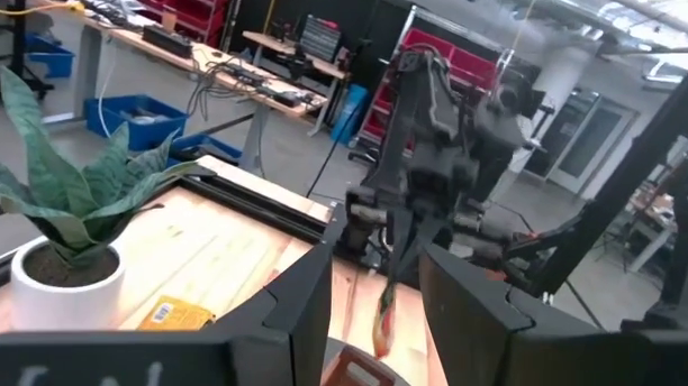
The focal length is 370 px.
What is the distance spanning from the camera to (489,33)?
4472 millimetres

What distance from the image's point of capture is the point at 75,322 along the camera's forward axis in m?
0.36

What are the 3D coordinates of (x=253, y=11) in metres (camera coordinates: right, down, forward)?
(-1.108, -2.219, 4.463)

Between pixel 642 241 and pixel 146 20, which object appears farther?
pixel 642 241

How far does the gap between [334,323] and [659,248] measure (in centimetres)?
511.2

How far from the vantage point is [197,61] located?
6.397 feet

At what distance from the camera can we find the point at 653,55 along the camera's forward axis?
4.29m

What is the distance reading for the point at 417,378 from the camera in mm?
514

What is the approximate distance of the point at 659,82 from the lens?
4.33 metres

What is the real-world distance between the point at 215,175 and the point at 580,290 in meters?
3.54

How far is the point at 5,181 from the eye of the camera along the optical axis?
11.60 inches

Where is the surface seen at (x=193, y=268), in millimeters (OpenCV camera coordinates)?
(-221, 112, 532)

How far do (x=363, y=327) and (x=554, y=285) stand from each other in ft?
1.24

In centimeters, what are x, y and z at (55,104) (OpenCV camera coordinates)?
(-206.0, -62.9, 258.4)

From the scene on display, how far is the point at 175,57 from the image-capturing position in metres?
1.92

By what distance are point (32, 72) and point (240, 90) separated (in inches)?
71.00

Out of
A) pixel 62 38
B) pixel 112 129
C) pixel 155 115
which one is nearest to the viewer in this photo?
pixel 112 129

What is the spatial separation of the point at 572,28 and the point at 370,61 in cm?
249.4

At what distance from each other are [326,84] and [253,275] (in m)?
3.72

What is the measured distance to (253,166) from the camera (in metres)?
2.42

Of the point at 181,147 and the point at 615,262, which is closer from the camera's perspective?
the point at 181,147

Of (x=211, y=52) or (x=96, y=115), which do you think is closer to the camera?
(x=211, y=52)

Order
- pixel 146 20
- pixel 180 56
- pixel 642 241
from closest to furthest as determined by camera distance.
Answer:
pixel 180 56, pixel 146 20, pixel 642 241
